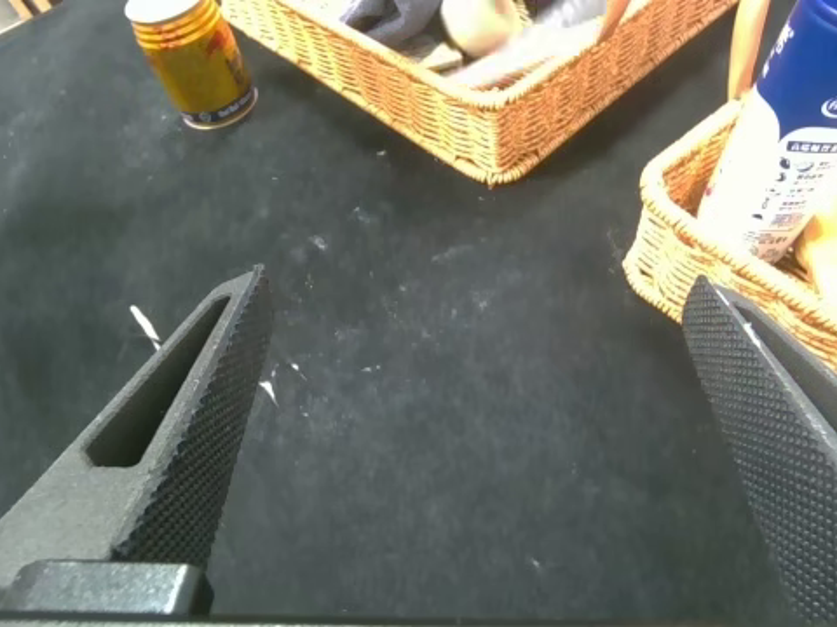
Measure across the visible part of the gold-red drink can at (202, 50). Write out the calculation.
Physical size ~ 6.4 cm
Opposite edges: (156, 74), (232, 36)
Size in pixels = sqrt((232 - 156)**2 + (74 - 36)**2) = 85 px
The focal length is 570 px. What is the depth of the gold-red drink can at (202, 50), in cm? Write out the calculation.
Distance from the camera = focal length * physical size / size in pixels = 570 * 6.4 / 85 = 42.9 cm
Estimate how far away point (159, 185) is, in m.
0.431
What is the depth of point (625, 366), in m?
0.296
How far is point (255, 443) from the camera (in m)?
0.301
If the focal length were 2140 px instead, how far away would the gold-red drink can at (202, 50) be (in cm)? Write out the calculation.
Distance from the camera = focal length * physical size / size in pixels = 2140 * 6.4 / 85 = 161.1 cm
